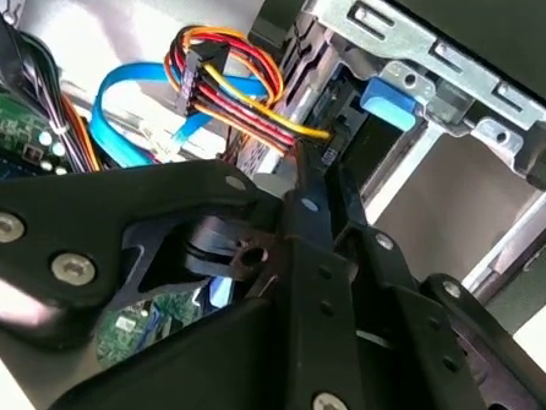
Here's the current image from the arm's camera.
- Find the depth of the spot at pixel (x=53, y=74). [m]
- I'd estimate 0.228 m.
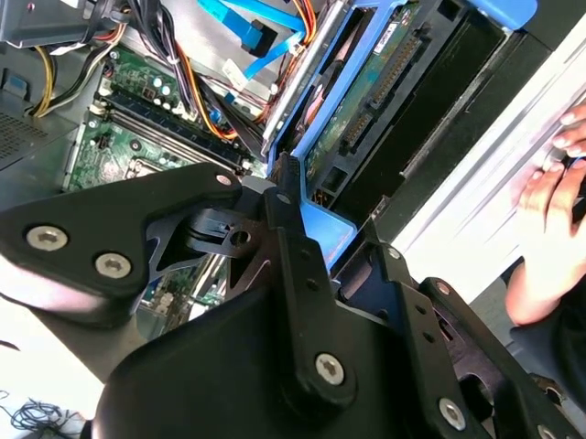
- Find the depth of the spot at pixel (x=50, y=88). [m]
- I'd estimate 0.316 m.
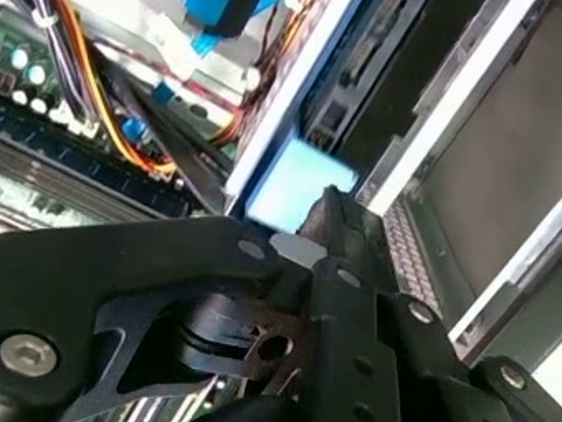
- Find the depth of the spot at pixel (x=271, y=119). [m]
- I'd estimate 0.189 m.
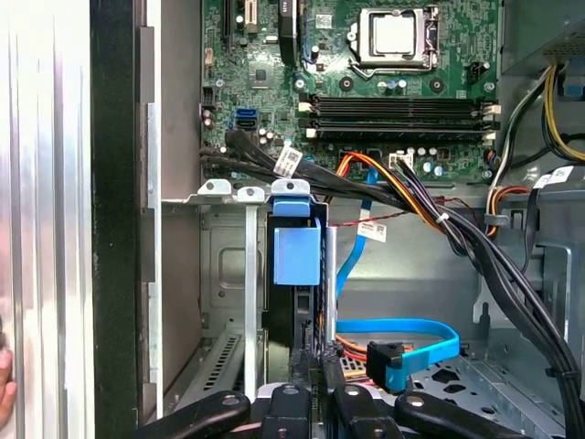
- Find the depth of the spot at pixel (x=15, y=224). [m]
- I'd estimate 0.326 m.
